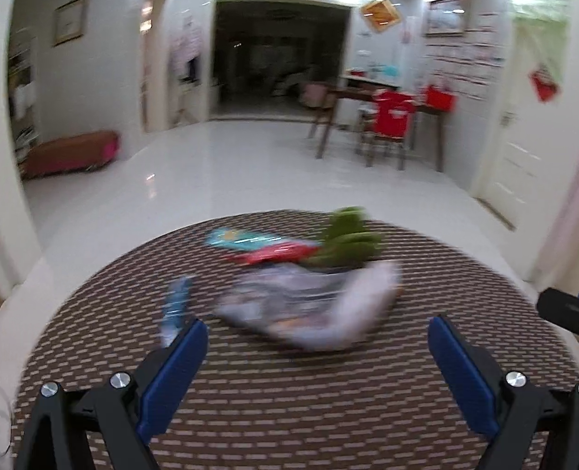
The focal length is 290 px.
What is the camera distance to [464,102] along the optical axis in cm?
234.4

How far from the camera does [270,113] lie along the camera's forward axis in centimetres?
431.4

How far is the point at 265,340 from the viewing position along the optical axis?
0.227 metres

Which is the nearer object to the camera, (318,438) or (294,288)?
(318,438)

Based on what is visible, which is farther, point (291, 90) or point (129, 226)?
point (291, 90)

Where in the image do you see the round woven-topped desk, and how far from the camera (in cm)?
(314, 417), 17.1 cm

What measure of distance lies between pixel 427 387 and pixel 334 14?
505.9cm

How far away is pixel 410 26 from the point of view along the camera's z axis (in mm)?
3099

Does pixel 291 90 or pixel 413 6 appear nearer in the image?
pixel 413 6

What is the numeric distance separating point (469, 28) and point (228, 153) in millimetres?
2931

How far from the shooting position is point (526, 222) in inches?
52.79

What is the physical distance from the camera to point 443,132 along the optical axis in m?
2.771

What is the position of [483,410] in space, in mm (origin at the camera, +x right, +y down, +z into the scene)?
(53, 50, 56)

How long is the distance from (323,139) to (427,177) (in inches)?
44.90

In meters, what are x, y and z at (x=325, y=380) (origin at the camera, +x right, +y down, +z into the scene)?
(0.025, 0.110, 0.196)

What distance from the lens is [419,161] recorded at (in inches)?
122.74

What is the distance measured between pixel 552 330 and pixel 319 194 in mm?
1937

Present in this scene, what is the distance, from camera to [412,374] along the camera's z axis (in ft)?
0.653
